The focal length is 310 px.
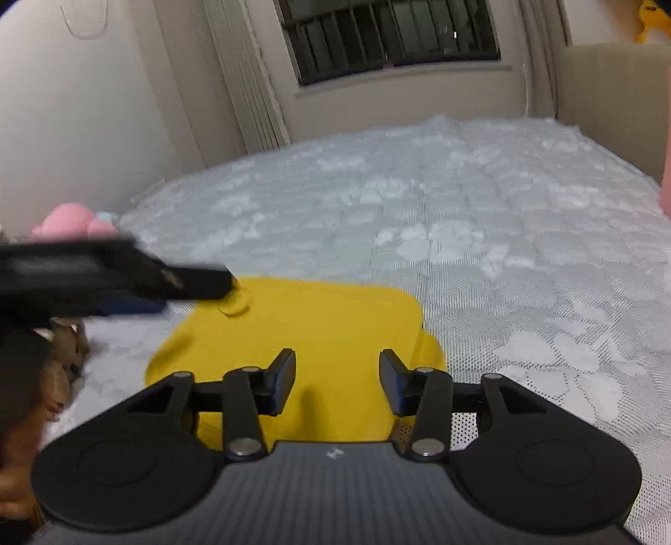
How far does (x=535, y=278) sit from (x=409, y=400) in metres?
0.270

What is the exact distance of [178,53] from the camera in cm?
138.4

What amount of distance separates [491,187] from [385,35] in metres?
1.811

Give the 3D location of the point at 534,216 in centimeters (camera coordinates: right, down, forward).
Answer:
(28.6, -9.5, 37.4)

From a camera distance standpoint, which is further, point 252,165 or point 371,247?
point 252,165

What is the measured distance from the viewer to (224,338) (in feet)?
0.686

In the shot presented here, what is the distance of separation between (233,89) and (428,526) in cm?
239.4

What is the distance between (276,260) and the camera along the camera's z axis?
17.70 inches

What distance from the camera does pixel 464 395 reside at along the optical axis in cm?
8.5

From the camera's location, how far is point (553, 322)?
232 millimetres

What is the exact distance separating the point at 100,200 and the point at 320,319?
58.72 inches

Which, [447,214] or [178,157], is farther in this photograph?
[178,157]

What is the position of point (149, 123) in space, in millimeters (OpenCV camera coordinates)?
(-1010, -871, 1321)

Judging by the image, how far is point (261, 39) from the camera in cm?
164.6

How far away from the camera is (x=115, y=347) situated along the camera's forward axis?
1.224 feet

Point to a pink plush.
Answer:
[71,222]

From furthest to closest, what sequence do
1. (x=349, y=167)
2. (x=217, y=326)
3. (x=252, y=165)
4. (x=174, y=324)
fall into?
(x=252, y=165)
(x=349, y=167)
(x=174, y=324)
(x=217, y=326)

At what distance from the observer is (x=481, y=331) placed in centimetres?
25.3
